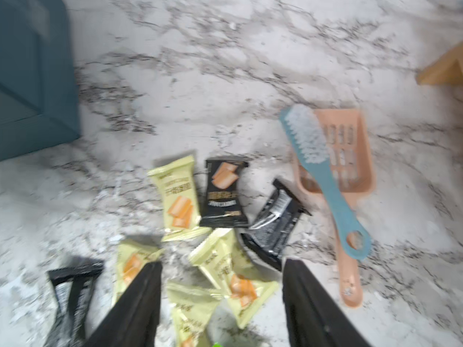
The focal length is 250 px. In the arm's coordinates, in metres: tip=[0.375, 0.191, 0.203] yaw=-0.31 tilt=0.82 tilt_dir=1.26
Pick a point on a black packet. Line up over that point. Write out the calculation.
Black packet: at (265, 238)
Going straight down, the gripper lands at: (217, 252)
Gap right in the image ≈ 0.049 m
Gap up in the image ≈ 0.013 m
Image right, in the arm's axes = (cos(yaw), sin(yaw)) = (cos(-0.31), sin(-0.31)) = (0.952, -0.305)
Image up, in the arm's axes = (-sin(yaw), cos(yaw)) = (0.305, 0.952)
Move = gap right × image right + gap up × image up = 0.049 × (0.952, -0.305) + 0.013 × (0.305, 0.952) = (0.051, -0.003) m
Goal = tip + move = (0.375, 0.191) + (0.051, -0.003) = (0.426, 0.188) m
Length of the move = √(0.051² + (-0.003)²) = 0.051 m
Lined up before the move (within 0.02 m)? 0.051 ≥ 0.02, so no
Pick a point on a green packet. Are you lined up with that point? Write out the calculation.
Green packet: at (220, 259)
Going straight down, the gripper lands at: (217, 252)
Gap right in the image ≈ 0.003 m
Gap up in the image ≈ -0.006 m
Image right, in the arm's axes = (cos(yaw), sin(yaw)) = (cos(-0.31), sin(-0.31)) = (0.952, -0.305)
Image up, in the arm's axes = (-sin(yaw), cos(yaw)) = (0.305, 0.952)
Move = gap right × image right + gap up × image up = 0.003 × (0.952, -0.305) + (-0.006) × (0.305, 0.952) = (0.001, -0.007) m
Goal = tip + move = (0.375, 0.191) + (0.001, -0.007) = (0.376, 0.184) m
Length of the move = √(0.001² + (-0.007)²) = 0.007 m
Lined up (within 0.02 m)? 0.007 < 0.02, so yes
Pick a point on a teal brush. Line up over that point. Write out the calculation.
Teal brush: at (299, 120)
Going straight down, the gripper lands at: (217, 252)
Gap right in the image ≈ 0.092 m
Gap up in the image ≈ 0.129 m
Image right, in the arm's axes = (cos(yaw), sin(yaw)) = (cos(-0.31), sin(-0.31)) = (0.952, -0.305)
Image up, in the arm's axes = (-sin(yaw), cos(yaw)) = (0.305, 0.952)
Move = gap right × image right + gap up × image up = 0.092 × (0.952, -0.305) + 0.129 × (0.305, 0.952) = (0.127, 0.095) m
Goal = tip + move = (0.375, 0.191) + (0.127, 0.095) = (0.502, 0.286) m
Length of the move = √(0.127² + 0.095²) = 0.159 m
Lined up before the move (within 0.02 m)? 0.159 ≥ 0.02, so no
